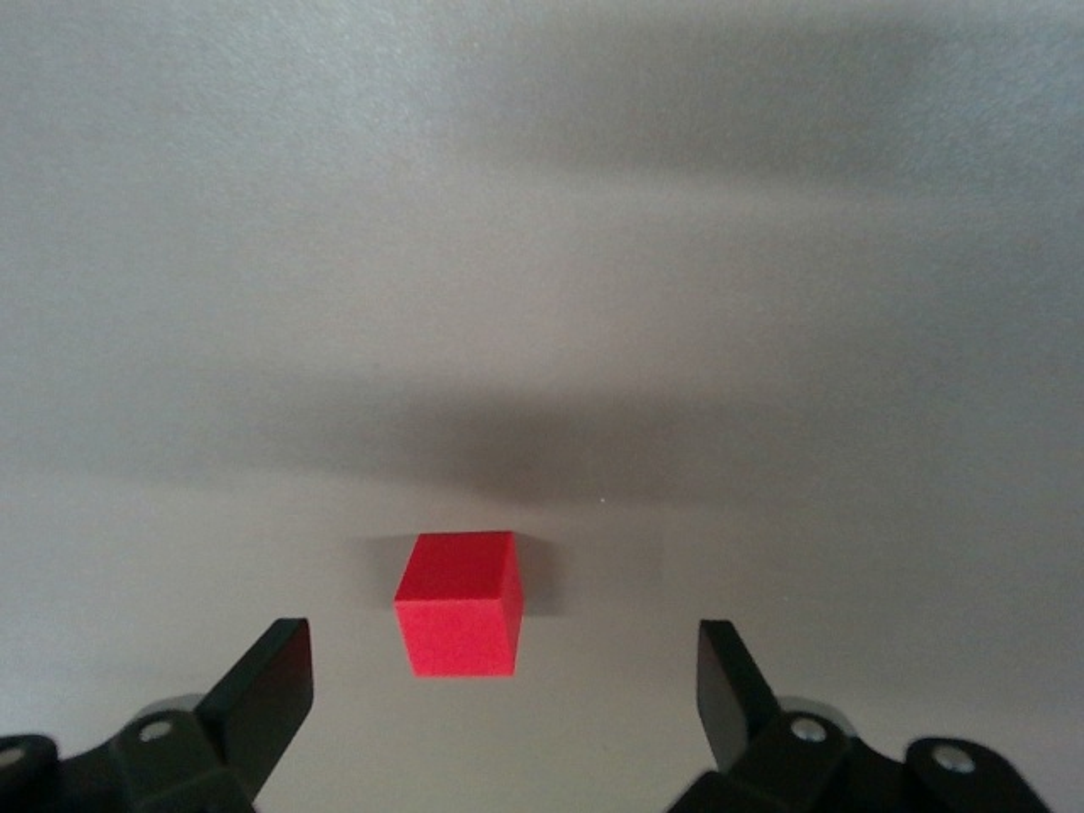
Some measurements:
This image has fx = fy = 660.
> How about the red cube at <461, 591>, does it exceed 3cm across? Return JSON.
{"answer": true}
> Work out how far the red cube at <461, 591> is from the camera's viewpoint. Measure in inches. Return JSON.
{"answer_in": 8.0}
